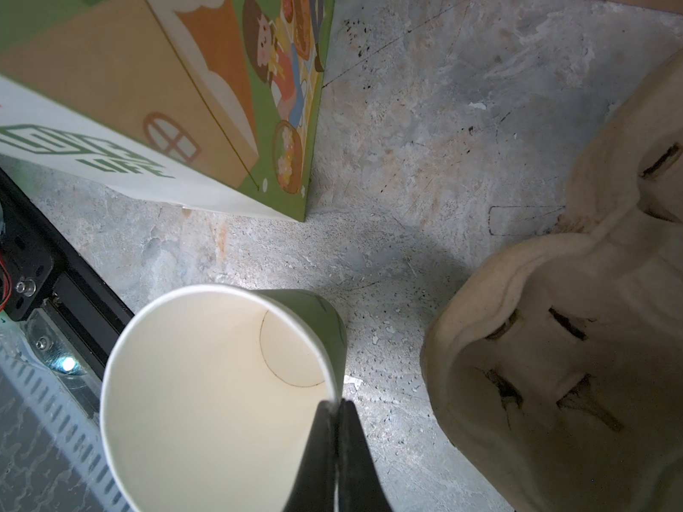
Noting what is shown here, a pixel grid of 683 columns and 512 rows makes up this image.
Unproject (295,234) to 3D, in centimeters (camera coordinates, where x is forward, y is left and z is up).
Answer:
(22.2, 3.5, 1.6)

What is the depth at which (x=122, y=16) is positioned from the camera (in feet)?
0.24

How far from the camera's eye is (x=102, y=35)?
0.07 m

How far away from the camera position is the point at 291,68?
16.9cm

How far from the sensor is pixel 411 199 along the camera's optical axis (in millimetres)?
207

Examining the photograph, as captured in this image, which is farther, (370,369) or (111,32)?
(370,369)

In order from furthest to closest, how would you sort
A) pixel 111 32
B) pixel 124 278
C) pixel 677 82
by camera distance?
pixel 124 278 > pixel 677 82 > pixel 111 32

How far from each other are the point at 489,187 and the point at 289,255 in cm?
14.9

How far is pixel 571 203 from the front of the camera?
14.8 cm

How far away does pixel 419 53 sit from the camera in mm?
211

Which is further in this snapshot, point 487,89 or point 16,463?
point 16,463

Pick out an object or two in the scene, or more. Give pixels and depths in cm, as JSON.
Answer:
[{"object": "carrier", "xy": [578, 355], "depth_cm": 15.4}, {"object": "bag", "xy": [179, 80], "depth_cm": 9.3}]

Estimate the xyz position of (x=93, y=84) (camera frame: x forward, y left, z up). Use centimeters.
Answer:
(6.9, 6.1, 3.9)

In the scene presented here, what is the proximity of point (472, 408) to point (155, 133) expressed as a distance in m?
0.16

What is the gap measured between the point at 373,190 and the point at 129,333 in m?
0.17

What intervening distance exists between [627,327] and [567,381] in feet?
0.13

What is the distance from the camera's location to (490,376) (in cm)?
16.2

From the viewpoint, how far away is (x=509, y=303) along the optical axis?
127 mm
